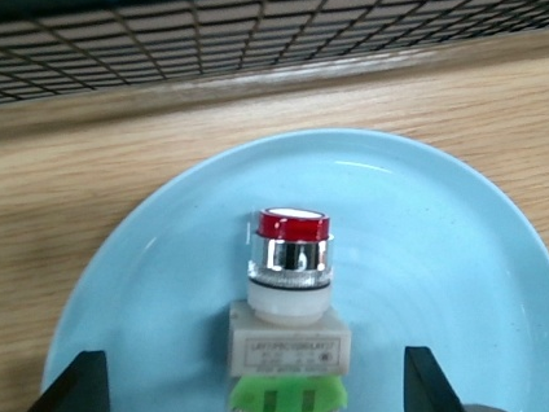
[request] If you stood opposite the camera facing the lens, which side is the pale blue plate at x=455, y=283 on, right or left?
[reply] left
[request] Sorting the image centre and the pale blue plate at x=455, y=283 by x descending, which comes first, the centre or the object?
[reply] the object
